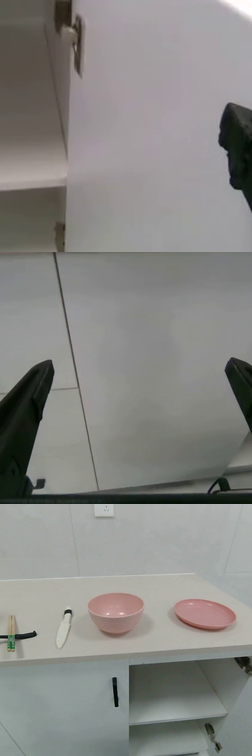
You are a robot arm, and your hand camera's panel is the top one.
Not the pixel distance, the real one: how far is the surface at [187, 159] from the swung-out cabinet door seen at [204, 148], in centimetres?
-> 1.9 cm
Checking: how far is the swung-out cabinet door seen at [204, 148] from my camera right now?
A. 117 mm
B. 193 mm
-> B
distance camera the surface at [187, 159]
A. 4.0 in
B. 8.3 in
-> B
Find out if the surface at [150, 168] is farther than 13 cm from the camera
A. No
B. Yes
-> B
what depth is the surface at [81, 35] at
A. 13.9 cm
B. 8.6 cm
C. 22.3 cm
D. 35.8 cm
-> D
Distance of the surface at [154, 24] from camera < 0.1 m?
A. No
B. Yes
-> A
